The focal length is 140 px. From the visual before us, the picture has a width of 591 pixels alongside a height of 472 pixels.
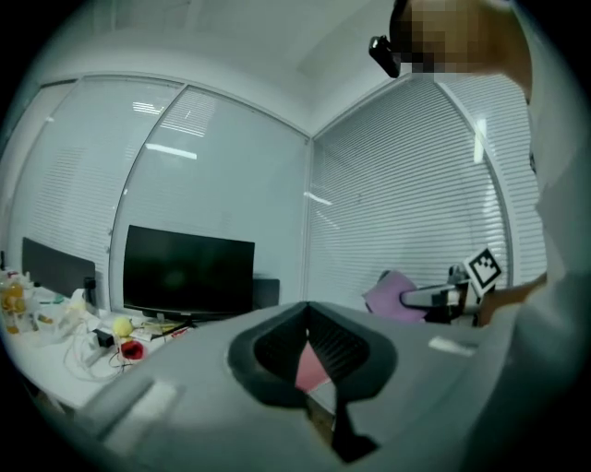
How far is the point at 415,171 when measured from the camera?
0.55 m

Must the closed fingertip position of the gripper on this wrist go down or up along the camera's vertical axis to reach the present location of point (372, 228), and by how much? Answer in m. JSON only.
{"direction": "up", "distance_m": 0.094}

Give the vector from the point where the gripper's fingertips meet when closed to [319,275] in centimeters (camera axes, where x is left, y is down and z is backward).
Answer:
(-14.3, 23.5, -86.8)

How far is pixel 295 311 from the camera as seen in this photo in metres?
0.09

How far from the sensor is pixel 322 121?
45.19 inches

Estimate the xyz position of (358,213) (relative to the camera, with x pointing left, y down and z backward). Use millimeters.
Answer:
(-363, -135, -806)

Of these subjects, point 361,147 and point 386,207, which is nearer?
point 386,207

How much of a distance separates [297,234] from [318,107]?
4.818 ft

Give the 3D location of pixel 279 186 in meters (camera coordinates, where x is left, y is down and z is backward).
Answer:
(0.155, -0.384, -1.055)

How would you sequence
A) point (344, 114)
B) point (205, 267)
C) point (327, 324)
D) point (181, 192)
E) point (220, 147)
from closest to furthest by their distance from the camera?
point (327, 324) < point (205, 267) < point (181, 192) < point (220, 147) < point (344, 114)

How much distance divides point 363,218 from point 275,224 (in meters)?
0.60

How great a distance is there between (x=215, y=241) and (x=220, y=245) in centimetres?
2.9

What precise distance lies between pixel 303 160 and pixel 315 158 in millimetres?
117

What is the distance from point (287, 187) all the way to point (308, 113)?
104.4cm

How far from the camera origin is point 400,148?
611 millimetres

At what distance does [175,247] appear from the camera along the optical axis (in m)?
0.51

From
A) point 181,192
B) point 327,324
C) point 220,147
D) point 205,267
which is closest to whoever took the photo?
point 327,324

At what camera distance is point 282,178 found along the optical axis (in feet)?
3.53

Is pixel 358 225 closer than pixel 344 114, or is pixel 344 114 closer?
pixel 358 225

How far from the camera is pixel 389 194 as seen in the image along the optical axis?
2.176 ft

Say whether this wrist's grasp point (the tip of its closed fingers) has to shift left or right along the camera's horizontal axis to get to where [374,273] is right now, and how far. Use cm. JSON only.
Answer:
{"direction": "right", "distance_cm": 39.2}

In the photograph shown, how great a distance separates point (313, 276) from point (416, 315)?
0.86 meters

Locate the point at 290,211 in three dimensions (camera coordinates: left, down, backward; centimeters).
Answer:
(6.9, -19.1, -110.1)

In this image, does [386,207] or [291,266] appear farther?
[291,266]

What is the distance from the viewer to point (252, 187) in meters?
0.93

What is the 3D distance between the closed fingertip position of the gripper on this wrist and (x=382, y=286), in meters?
0.23

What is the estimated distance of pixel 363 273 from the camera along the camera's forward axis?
726 millimetres
